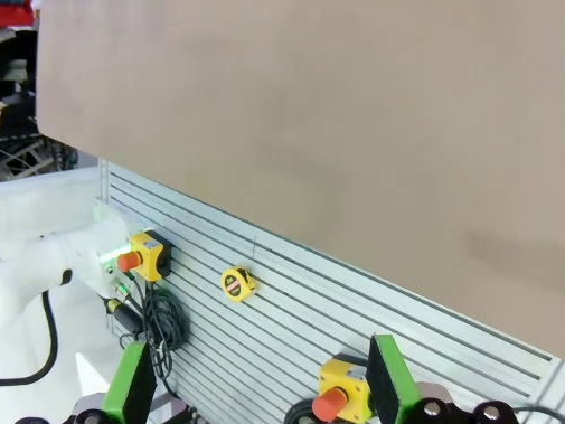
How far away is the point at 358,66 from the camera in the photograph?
34.6 centimetres

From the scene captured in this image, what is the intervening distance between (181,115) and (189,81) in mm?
48

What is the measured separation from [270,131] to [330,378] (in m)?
0.352

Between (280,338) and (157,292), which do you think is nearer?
(280,338)

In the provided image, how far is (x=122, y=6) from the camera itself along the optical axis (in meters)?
0.540

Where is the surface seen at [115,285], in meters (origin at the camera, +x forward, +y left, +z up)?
(0.870, 0.383, -0.169)

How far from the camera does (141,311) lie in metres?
0.873

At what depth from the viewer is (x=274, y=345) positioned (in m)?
0.682

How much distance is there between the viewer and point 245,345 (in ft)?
2.400

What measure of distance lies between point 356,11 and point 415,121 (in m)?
0.113

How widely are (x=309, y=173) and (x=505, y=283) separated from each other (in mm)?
212

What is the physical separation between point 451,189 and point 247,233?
0.405 meters

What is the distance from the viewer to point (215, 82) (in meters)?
0.455

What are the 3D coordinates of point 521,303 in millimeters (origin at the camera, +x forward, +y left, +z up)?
(294, -202, -74)

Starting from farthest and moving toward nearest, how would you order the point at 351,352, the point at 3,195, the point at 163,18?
1. the point at 3,195
2. the point at 351,352
3. the point at 163,18

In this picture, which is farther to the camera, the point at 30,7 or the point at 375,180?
the point at 30,7

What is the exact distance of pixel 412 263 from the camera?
354mm

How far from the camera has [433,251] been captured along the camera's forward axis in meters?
0.338

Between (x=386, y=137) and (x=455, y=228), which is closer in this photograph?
(x=455, y=228)

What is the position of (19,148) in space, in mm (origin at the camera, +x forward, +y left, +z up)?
(2948, 2241, 577)

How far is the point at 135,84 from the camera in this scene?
552 millimetres

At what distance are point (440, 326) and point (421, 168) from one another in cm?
25.4

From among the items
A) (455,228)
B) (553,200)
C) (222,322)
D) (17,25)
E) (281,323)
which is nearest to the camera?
(553,200)
